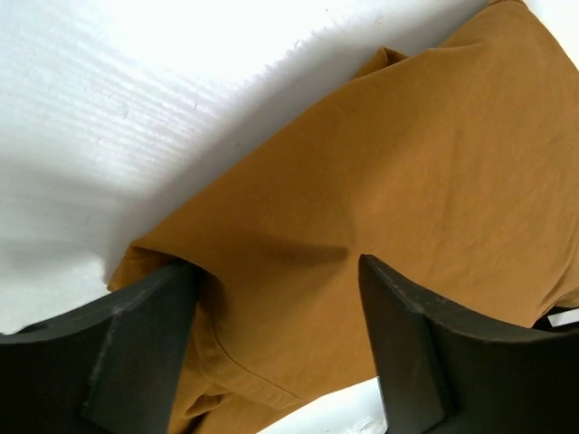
Please tell me the depth of the cloth at (362, 181) as seen from the camera. Write 'not visible' for anything that's not in the picture.
Answer:
0.133 metres
So how far is pixel (152, 255) from pixel (238, 128)?
Answer:
0.062 metres
